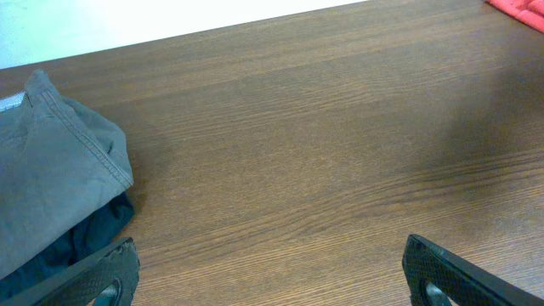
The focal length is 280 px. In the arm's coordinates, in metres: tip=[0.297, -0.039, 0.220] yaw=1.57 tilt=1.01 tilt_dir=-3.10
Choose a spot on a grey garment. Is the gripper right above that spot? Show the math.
Grey garment: pixel (65, 166)
Going straight down, the gripper lands at: (283, 300)
Error right in the image ≈ -0.235 m
Error up in the image ≈ 0.122 m
Image right, in the arm's axes = (cos(yaw), sin(yaw)) = (cos(1.57), sin(1.57)) = (0.001, 1.000)
Image up, in the arm's axes = (-sin(yaw), cos(yaw)) = (-1.000, 0.001)
Move = error right × image right + error up × image up = -0.235 × (0.001, 1.000) + 0.122 × (-1.000, 0.001) = (-0.122, -0.235) m
New position = tip + move = (0.297, -0.039) + (-0.122, -0.235) = (0.175, -0.274) m
Length of the move = √((-0.122)² + (-0.235)²) = 0.265 m
Lined up (within 0.02 m)? 0.265 ≥ 0.02, so no
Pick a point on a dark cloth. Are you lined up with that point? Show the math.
Dark cloth: pixel (89, 236)
Going straight down, the gripper lands at: (283, 300)
Error right in the image ≈ -0.216 m
Error up in the image ≈ 0.059 m
Image right, in the arm's axes = (cos(yaw), sin(yaw)) = (cos(1.57), sin(1.57)) = (0.001, 1.000)
Image up, in the arm's axes = (-sin(yaw), cos(yaw)) = (-1.000, 0.001)
Move = error right × image right + error up × image up = -0.216 × (0.001, 1.000) + 0.059 × (-1.000, 0.001) = (-0.059, -0.216) m
New position = tip + move = (0.297, -0.039) + (-0.059, -0.216) = (0.238, -0.255) m
Length of the move = √((-0.059)² + (-0.216)²) = 0.224 m
Lined up (within 0.02 m)? 0.224 ≥ 0.02, so no
